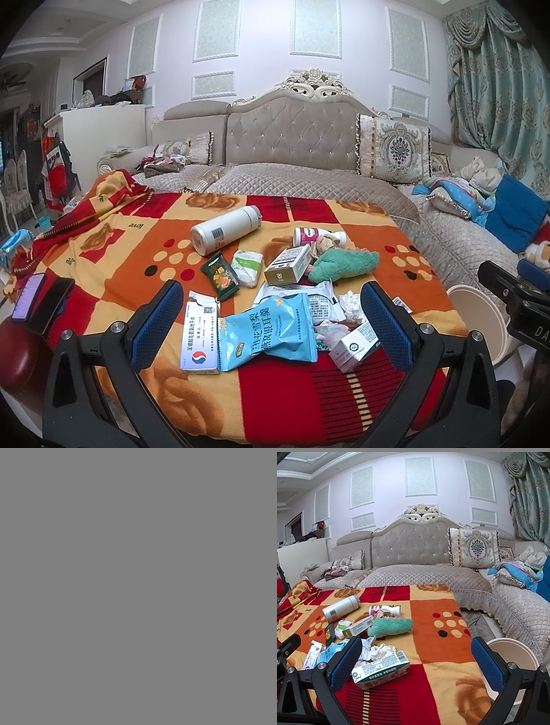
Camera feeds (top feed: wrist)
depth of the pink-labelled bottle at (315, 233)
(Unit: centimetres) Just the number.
42.0

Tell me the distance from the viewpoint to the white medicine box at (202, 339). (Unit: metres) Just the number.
0.226

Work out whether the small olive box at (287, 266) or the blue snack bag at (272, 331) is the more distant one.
small olive box

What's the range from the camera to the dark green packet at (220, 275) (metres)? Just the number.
0.333

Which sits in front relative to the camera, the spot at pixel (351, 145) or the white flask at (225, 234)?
white flask at (225, 234)

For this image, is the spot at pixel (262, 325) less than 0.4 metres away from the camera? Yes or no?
yes

